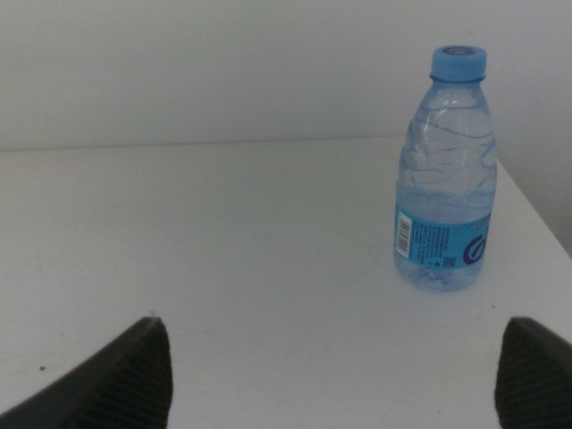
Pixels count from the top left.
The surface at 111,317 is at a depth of 15.1 in.
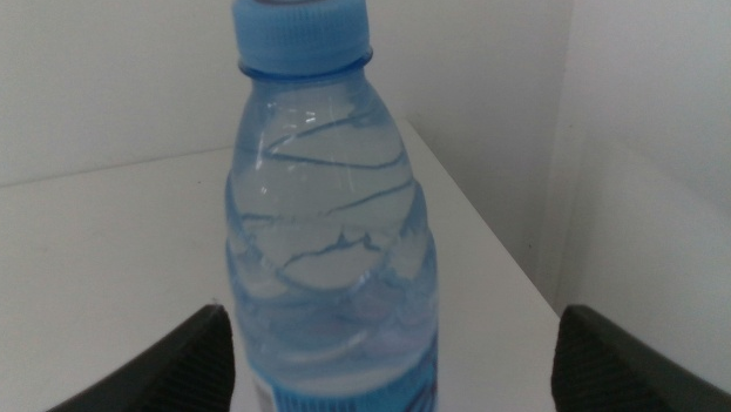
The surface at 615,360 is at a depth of 3.6 in.
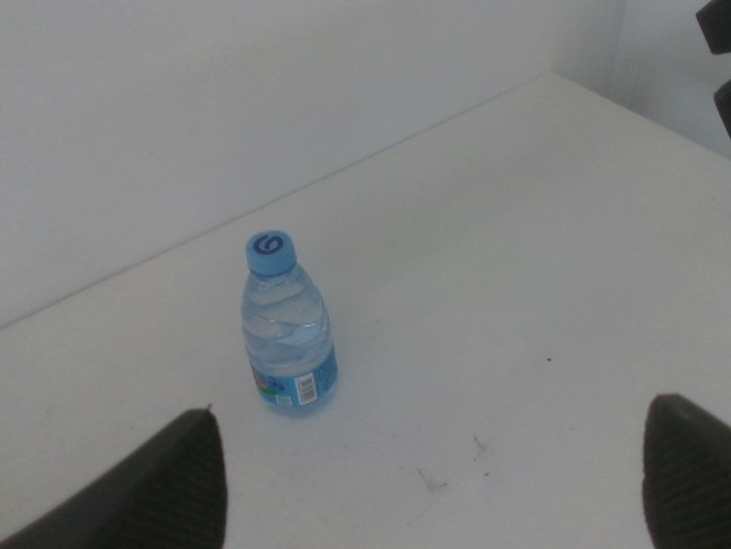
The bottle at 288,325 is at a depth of 19.1 in.
